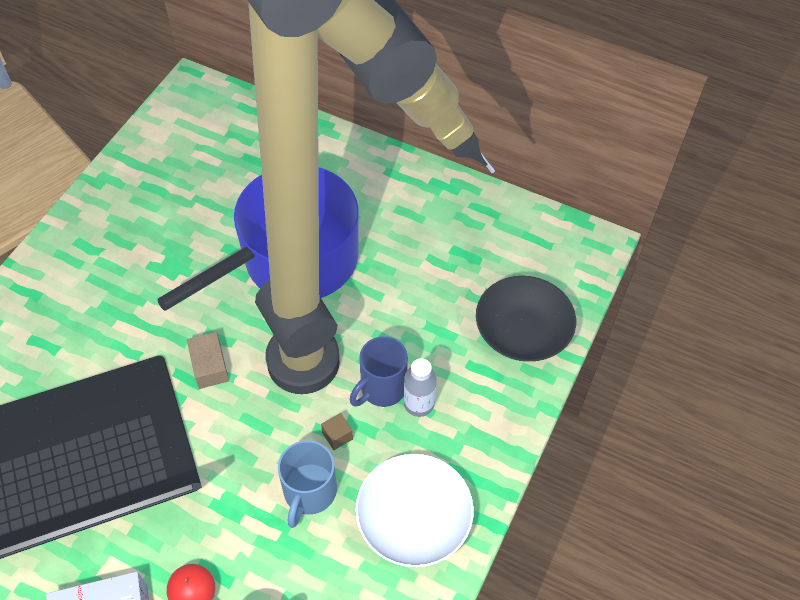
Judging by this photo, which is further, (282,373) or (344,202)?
(344,202)

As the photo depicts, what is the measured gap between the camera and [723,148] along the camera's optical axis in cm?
274.4

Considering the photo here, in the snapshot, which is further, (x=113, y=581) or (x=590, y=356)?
(x=590, y=356)

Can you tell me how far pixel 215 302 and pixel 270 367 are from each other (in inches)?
6.98

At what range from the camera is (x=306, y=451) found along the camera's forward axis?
1.404 m

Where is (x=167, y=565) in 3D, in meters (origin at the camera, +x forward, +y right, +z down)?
(1.367, -0.328, 0.374)

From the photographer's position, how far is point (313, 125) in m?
1.073

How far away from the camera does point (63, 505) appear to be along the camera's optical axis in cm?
140.0

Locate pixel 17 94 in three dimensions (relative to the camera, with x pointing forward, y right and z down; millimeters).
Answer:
(2204, -869, -467)

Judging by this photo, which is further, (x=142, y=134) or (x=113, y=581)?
(x=142, y=134)

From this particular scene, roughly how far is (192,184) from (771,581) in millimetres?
1469

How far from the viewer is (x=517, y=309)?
1.595 m

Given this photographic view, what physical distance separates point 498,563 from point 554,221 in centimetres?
81.9

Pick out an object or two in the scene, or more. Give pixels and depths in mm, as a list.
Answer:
- mug [381, 363]: 1527 mm
- box [207, 360]: 1498 mm

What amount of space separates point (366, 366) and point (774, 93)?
191.8cm

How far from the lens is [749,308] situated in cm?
245.9

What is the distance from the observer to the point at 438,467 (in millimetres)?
1422

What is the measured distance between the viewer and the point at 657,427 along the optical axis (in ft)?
7.481
